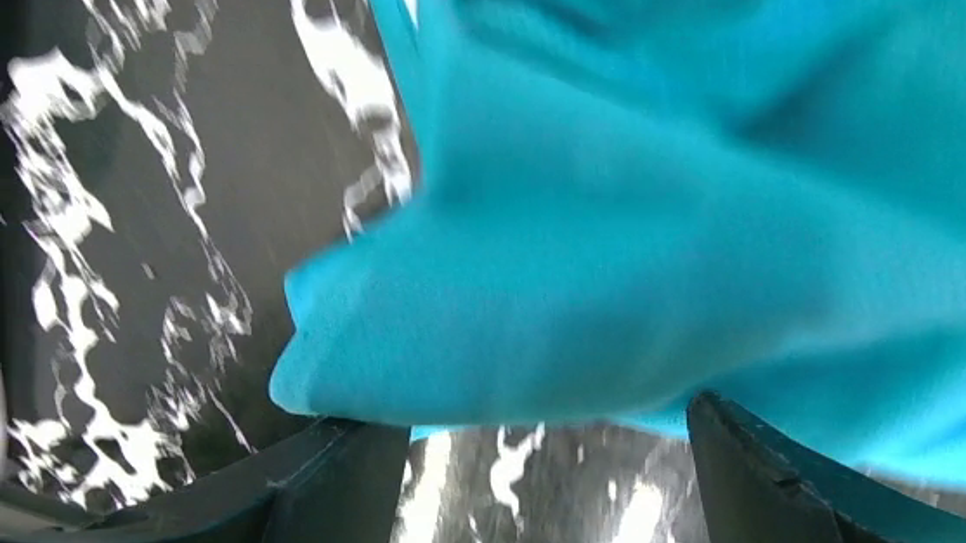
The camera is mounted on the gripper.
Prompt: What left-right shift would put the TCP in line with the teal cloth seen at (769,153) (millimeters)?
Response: right 44 mm

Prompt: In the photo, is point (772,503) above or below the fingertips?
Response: below

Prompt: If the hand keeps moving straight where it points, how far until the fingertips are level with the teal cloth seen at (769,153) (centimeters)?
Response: 3.2 cm

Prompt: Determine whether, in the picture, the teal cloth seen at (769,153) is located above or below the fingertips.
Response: above

